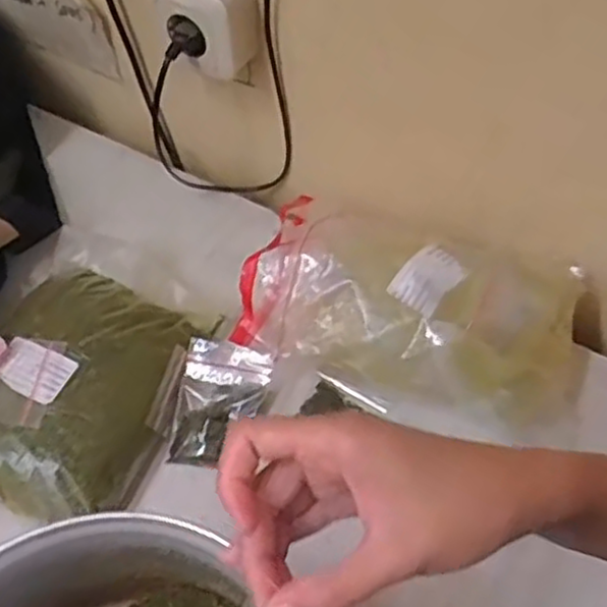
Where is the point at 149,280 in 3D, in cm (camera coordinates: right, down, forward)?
(-13.8, -2.1, 67.6)

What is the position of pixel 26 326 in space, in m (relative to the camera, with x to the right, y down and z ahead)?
(-0.218, 0.018, 0.595)

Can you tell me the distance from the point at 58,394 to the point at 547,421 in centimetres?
36.5

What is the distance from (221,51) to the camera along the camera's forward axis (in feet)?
2.065

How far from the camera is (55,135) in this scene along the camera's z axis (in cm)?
83.4

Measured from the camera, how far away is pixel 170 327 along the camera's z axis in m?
0.625

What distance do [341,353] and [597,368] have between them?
22.6 centimetres

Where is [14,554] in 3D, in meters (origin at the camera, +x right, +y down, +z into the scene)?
(-0.161, 0.140, 0.419)

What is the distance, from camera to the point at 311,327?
0.602 metres

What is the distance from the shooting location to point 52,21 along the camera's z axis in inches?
31.28

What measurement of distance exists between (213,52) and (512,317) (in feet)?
1.078

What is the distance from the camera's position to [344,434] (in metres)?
0.287

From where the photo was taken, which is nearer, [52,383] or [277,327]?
[52,383]

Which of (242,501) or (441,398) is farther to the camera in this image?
(441,398)

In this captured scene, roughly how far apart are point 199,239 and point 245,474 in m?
0.460

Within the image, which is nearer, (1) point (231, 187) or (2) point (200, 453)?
(2) point (200, 453)

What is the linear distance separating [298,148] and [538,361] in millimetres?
311

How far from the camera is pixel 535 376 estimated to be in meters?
0.561

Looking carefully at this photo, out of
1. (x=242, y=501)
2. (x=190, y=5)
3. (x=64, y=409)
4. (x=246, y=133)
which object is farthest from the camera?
(x=246, y=133)

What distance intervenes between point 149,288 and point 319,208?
0.170m

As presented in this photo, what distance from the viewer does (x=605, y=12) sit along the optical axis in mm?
493

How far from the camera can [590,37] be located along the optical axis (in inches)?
20.32

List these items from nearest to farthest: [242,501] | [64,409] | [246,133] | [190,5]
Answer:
1. [242,501]
2. [64,409]
3. [190,5]
4. [246,133]
